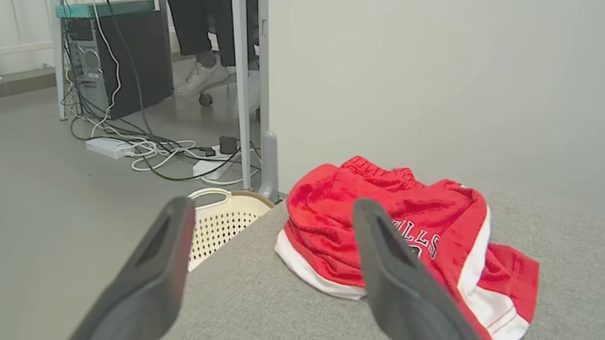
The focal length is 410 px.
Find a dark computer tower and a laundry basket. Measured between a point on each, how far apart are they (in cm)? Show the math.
Dark computer tower: pixel (138, 24), depth ~ 184.0 cm
Laundry basket: pixel (224, 216), depth ~ 94.9 cm
Offset across the image ~ 95.0 cm
Depth offset = 184.0 - 94.9 = 89.1 cm
Total distance = sqrt(offset across the image**2 + depth offset**2) = sqrt(95.0**2 + 89.1**2) = 130.2 cm
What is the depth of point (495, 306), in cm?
28.8
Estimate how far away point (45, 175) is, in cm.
145.9
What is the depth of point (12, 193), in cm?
136.7
